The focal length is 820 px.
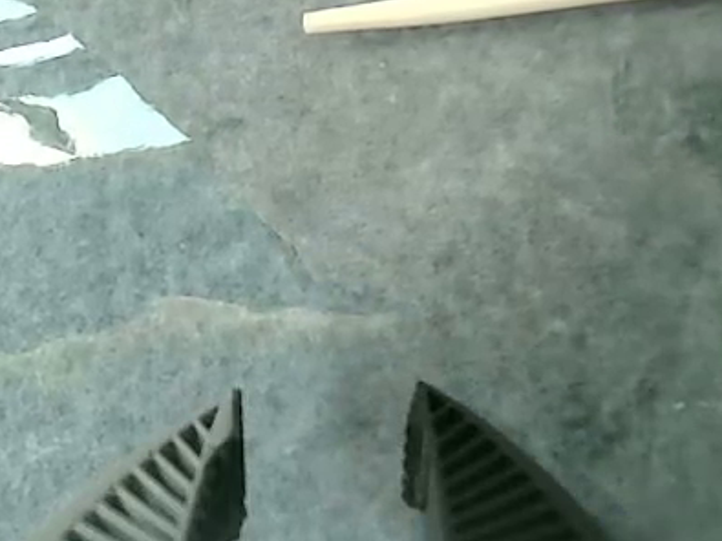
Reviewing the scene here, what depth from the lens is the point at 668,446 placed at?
0.134 metres

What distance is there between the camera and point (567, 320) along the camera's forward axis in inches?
5.57

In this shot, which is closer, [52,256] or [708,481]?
[708,481]

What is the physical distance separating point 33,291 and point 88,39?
0.056m

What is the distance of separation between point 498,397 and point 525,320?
1.4 centimetres

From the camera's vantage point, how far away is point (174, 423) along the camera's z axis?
0.155 meters

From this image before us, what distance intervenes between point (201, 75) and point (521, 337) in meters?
0.083

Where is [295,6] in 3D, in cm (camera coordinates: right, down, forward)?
(-1.3, -5.3, 16.7)

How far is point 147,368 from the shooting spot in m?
0.159

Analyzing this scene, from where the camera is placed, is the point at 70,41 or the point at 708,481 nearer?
the point at 708,481

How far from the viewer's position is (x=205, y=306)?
0.519 ft

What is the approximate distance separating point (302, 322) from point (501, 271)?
3.7 centimetres

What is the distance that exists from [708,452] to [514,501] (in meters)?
0.046

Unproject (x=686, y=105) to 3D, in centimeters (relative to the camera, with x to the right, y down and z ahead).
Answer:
(5.5, -2.8, 14.4)

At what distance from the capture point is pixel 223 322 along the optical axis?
0.514ft

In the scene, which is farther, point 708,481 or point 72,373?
point 72,373

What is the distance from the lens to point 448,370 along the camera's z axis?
145mm

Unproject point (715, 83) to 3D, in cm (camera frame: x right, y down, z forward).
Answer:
(5.9, -3.1, 14.4)

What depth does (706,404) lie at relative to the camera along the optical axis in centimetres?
13.4

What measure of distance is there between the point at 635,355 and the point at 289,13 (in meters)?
0.093

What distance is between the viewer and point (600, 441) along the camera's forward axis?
0.136m
